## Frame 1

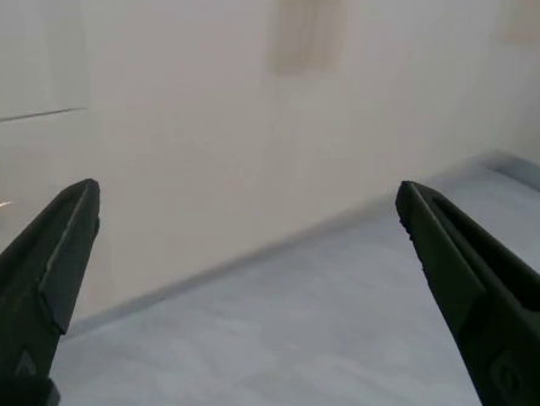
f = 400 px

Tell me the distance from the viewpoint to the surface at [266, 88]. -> ~74.8 cm
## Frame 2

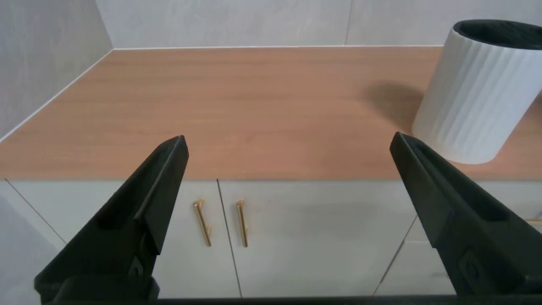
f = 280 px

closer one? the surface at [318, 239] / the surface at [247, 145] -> The surface at [247, 145]
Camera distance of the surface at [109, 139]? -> ~54.7 cm
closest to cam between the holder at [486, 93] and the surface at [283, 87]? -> The holder at [486, 93]
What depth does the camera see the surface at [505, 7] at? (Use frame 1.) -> ~110.9 cm
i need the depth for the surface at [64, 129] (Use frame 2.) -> ~57.7 cm
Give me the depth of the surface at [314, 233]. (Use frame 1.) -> ~119.7 cm
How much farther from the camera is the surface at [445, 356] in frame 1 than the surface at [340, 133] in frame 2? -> 43.1 cm
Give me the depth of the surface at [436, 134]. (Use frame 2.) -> ~47.1 cm
